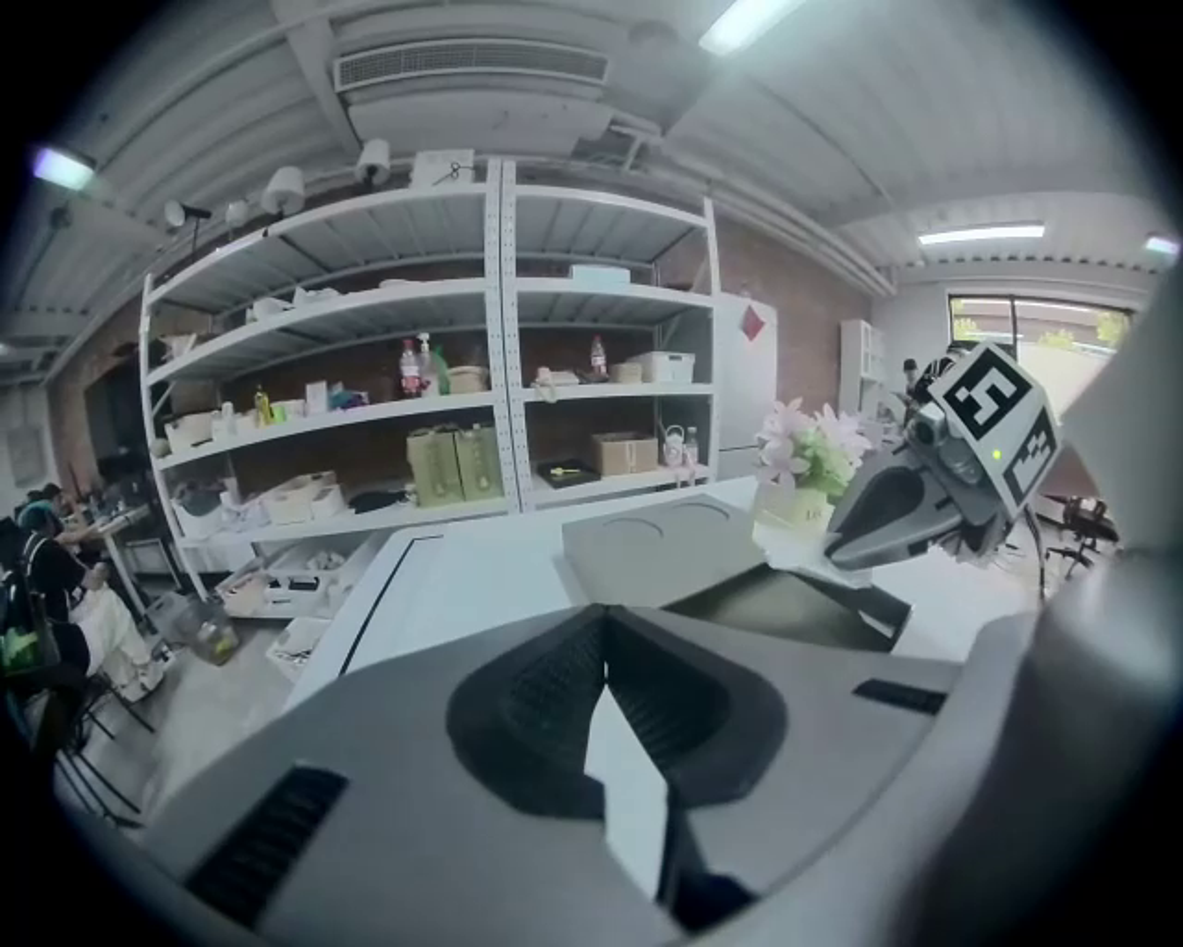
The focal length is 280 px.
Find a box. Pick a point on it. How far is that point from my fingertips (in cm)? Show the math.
Where the fingertips would meet: at (615, 601), depth ≈ 11.0 cm
Box: at (618, 452), depth ≈ 126.9 cm
Ahead = object depth - fingertip depth = 126.9 - 11.0 = 115.9 cm
Right of the fingertips ≈ 9.2 cm
Down from the fingertips ≈ -15.2 cm
Distance = √(ahead² + right² + down²) = √(115.9² + 9.2² + (-15.2)²) = 117.3 cm
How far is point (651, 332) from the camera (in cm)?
172.3
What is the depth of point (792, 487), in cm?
34.1
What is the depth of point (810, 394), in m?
2.518
